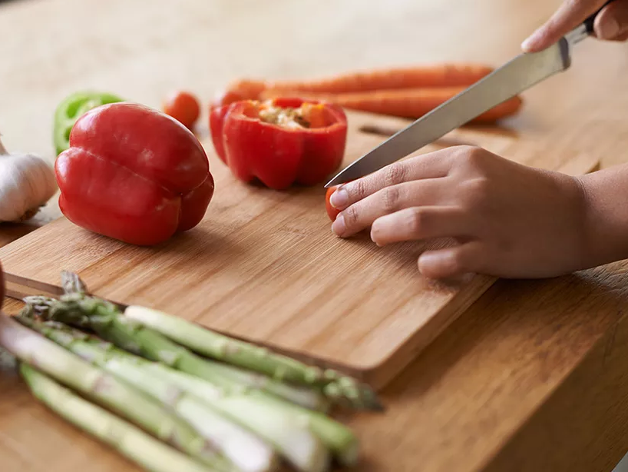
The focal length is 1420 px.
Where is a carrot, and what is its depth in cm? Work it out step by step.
Location: (375, 80)
Endpoints: (233, 89), (492, 71)
Apparent size = sqrt((492 - 233)^2 + (89 - 71)^2) = 260 px
True size: about 19.5 cm
Distance from the camera = focal length * true size / apparent size = 1420 * 19.5 / 260 = 106.5 cm
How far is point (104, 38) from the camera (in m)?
1.242
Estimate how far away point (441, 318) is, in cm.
71.9
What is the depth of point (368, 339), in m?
0.696
